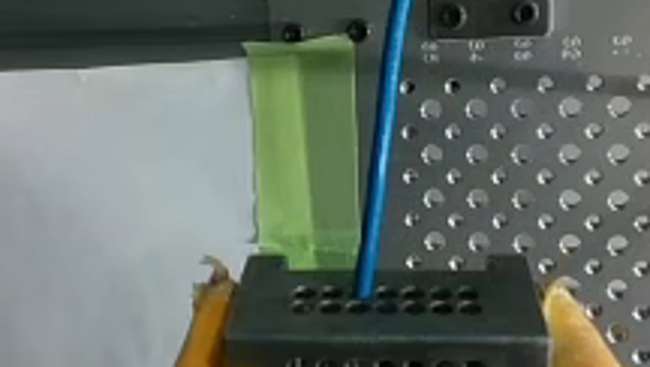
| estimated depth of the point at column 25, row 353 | 0.50 m |
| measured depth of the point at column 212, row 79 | 0.42 m |
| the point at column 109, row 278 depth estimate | 0.46 m |
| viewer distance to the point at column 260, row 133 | 0.42 m |
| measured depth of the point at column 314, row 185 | 0.42 m |
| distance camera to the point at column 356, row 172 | 0.41 m |
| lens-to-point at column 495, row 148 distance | 0.39 m |
